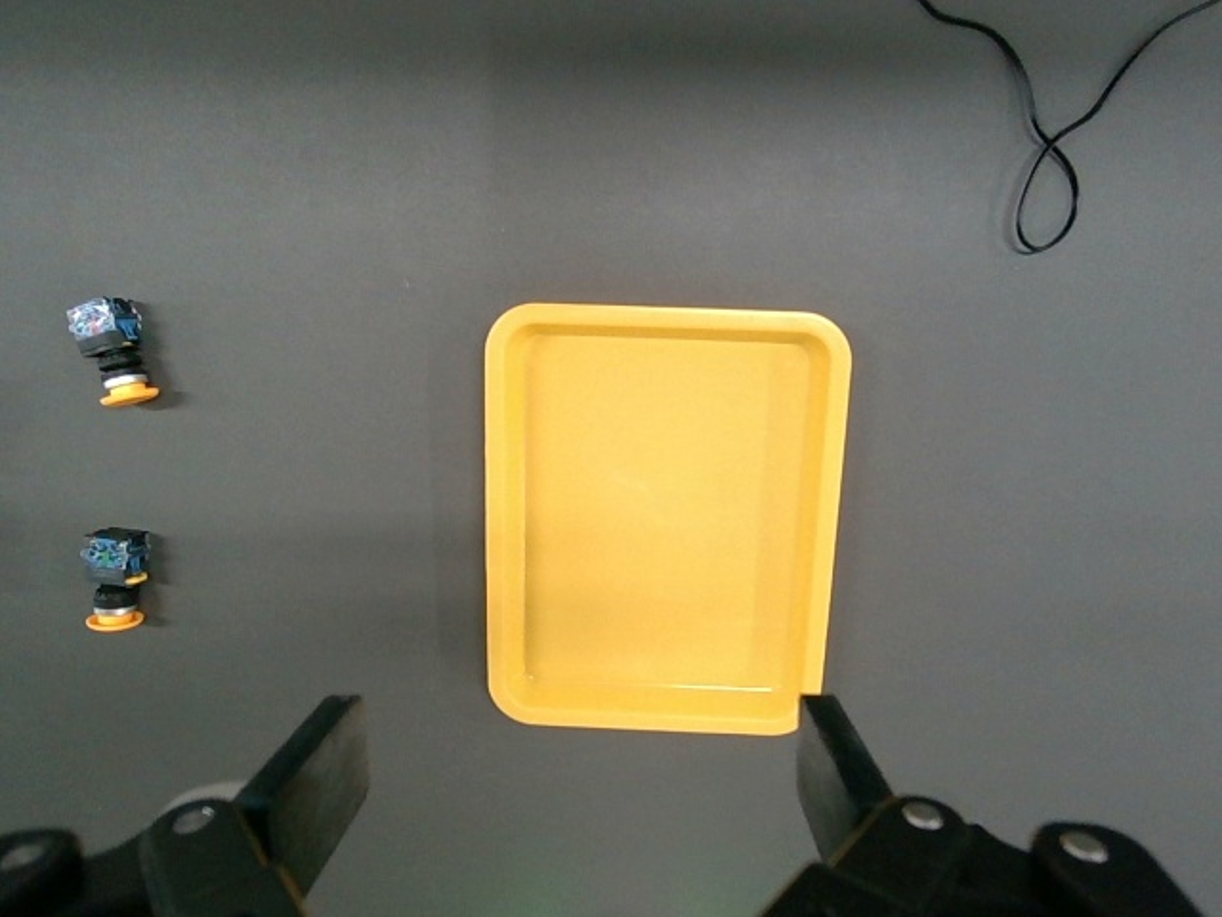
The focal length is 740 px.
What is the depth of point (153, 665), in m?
0.63
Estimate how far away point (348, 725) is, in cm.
14.2
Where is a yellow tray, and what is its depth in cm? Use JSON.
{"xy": [669, 518], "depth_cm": 58.3}
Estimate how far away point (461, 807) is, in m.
0.65
